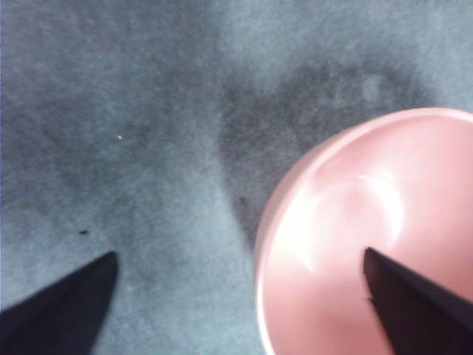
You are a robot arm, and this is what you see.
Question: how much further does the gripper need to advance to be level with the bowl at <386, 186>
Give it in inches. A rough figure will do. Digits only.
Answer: 2

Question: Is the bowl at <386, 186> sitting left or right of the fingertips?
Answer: right

